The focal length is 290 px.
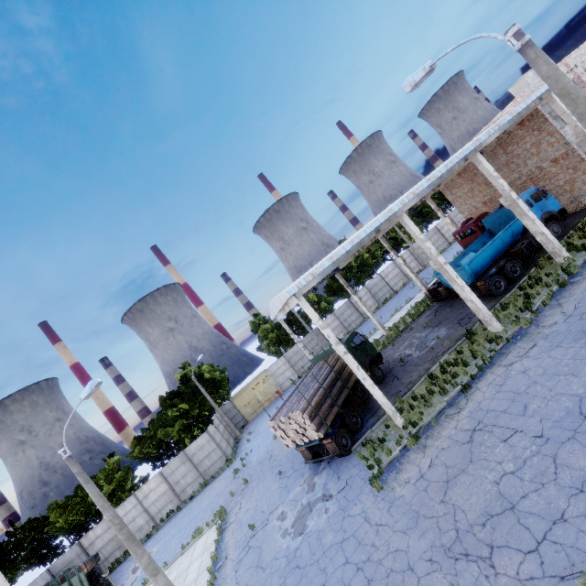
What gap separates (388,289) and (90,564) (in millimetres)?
41119

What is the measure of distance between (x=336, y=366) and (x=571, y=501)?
11.1 meters

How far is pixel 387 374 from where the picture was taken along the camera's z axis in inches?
789

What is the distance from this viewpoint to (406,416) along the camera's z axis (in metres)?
13.5

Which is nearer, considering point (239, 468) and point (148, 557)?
point (148, 557)

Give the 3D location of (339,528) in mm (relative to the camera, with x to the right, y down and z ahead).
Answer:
(1740, 8870, 11023)

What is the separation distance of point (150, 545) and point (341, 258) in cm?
2826

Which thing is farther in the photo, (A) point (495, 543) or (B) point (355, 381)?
(B) point (355, 381)

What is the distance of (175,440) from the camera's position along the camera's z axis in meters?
32.2

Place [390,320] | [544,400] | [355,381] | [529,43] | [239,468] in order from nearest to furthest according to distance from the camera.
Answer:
[529,43]
[544,400]
[355,381]
[239,468]
[390,320]

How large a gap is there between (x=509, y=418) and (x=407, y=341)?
1282 cm

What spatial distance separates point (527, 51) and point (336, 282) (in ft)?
120

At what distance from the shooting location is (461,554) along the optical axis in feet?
24.2

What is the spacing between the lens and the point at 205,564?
15.5 meters

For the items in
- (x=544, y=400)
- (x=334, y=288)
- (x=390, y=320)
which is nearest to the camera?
(x=544, y=400)

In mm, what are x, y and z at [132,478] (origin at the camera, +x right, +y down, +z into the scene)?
(-16213, 18708, 29562)

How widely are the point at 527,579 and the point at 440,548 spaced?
217 cm

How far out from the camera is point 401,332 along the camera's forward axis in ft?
83.6

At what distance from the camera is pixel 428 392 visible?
1427 centimetres

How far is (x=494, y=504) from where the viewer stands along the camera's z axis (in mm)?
7855

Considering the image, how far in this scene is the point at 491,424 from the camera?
400 inches

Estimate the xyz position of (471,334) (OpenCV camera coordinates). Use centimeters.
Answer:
(1008, 236, 1658)

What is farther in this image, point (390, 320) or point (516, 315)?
point (390, 320)
